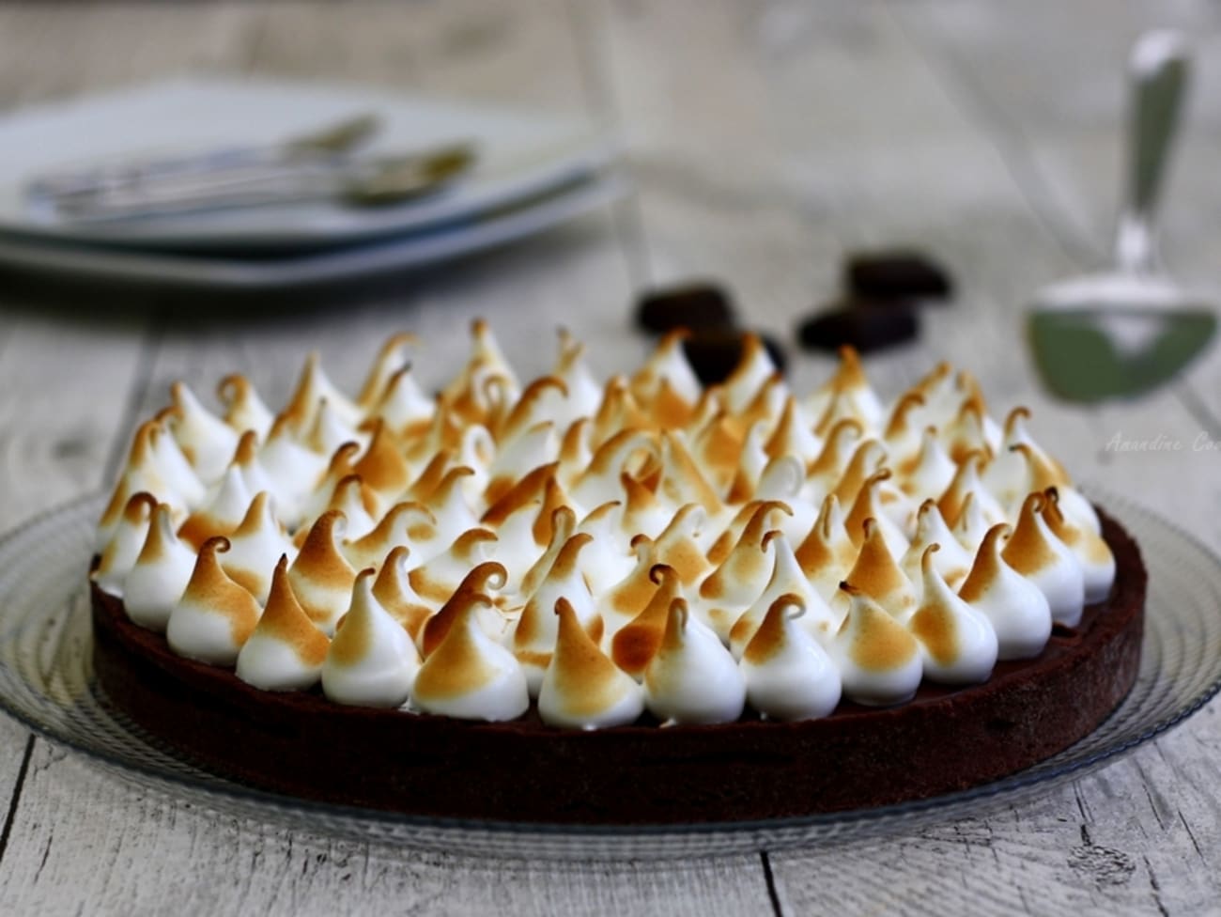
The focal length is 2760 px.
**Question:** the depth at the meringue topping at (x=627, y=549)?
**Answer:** 63.5 cm.

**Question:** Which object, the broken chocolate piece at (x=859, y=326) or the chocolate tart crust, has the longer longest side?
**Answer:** The chocolate tart crust.

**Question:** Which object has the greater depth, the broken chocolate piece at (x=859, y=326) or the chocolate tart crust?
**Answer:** The broken chocolate piece.

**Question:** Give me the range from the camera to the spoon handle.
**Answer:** 101.2 cm.

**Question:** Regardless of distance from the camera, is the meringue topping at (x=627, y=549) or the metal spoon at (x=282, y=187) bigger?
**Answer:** The meringue topping.

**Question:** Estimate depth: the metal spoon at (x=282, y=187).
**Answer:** 99.3 cm.

